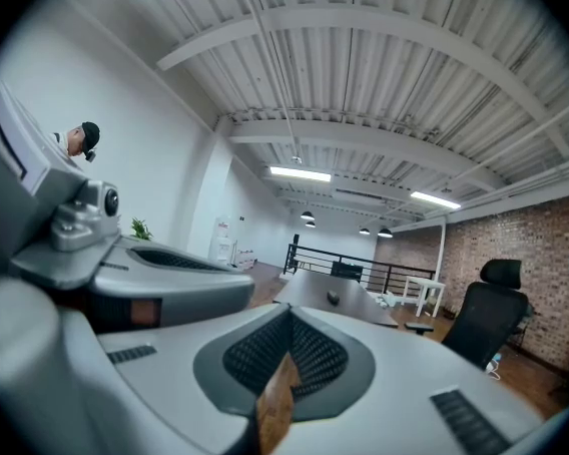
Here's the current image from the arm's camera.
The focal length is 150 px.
Prompt: Please compare the spot at (369, 162) and the spot at (171, 239) and say which is nearer to the camera.
Response: The spot at (171, 239) is nearer the lens.

Prompt: Depth comparison between the spot at (302, 290) and the spot at (396, 179): which is farther?
Response: The spot at (396, 179) is the farther one.

Prompt: I want to know how far the spot at (379, 165) is from the camera.
Response: The depth is 2.82 m.

Prompt: Camera-to-spot at (203, 215) range?
Response: That's 2.36 m.

Prompt: Calculate the distance from the spot at (369, 162) to the spot at (302, 290).
Response: 3.02 m

